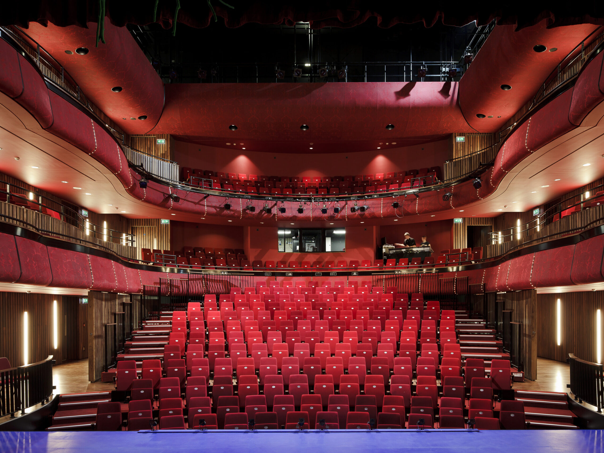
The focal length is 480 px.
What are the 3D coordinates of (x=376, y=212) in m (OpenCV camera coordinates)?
(2.40, -0.46, 15.22)

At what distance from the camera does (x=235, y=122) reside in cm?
1471

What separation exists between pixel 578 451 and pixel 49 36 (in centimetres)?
1080

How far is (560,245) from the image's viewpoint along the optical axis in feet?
24.7

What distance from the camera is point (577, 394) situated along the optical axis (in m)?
6.71

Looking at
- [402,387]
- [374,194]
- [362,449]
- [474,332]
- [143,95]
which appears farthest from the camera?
[374,194]

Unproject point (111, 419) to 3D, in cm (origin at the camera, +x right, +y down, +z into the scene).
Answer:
(-242, 246, 614)

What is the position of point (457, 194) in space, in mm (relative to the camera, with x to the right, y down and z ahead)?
(4337, -901, 13140)

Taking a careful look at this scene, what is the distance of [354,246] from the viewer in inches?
677

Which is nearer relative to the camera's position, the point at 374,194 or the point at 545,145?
the point at 545,145

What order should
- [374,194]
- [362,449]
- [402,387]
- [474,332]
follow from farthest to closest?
[374,194], [474,332], [402,387], [362,449]

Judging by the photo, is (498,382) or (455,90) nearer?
(498,382)

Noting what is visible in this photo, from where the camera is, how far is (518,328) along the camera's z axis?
9428 mm

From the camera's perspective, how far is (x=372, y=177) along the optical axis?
682 inches

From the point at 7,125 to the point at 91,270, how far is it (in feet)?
9.33

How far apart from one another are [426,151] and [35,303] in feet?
41.6

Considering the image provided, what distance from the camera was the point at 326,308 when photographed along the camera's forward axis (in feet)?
37.5

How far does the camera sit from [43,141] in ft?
25.5

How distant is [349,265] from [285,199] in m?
3.00

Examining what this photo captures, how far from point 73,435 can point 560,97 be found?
24.7 feet

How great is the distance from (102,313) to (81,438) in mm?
6652

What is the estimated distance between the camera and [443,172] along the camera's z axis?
1535 centimetres

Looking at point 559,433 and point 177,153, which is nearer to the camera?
point 559,433
